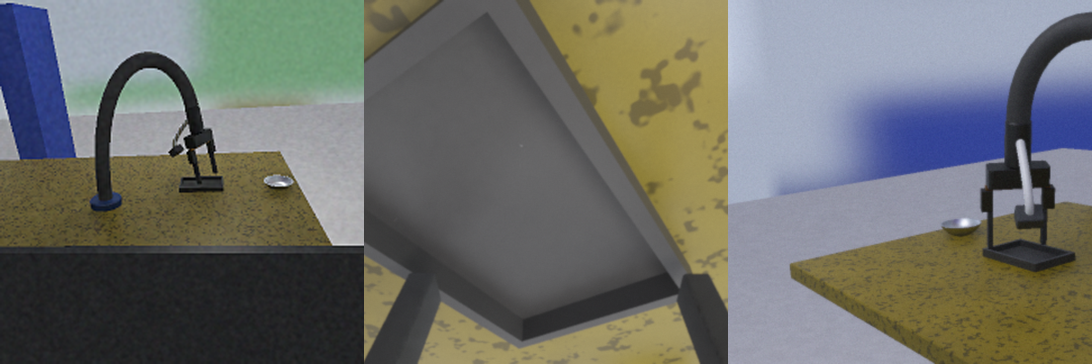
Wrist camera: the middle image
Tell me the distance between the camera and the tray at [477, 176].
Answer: It's about 0.109 meters away.
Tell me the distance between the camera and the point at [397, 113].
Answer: It's about 0.094 meters away.
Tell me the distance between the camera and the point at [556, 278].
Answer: It's about 0.147 meters away.
